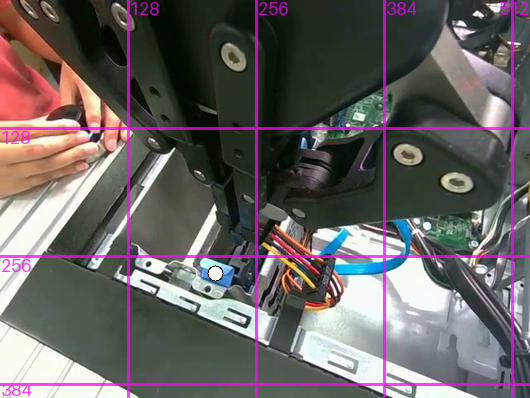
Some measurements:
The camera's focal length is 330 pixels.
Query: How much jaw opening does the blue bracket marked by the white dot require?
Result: 0.4 in
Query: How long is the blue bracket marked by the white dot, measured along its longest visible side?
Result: 0.7 in
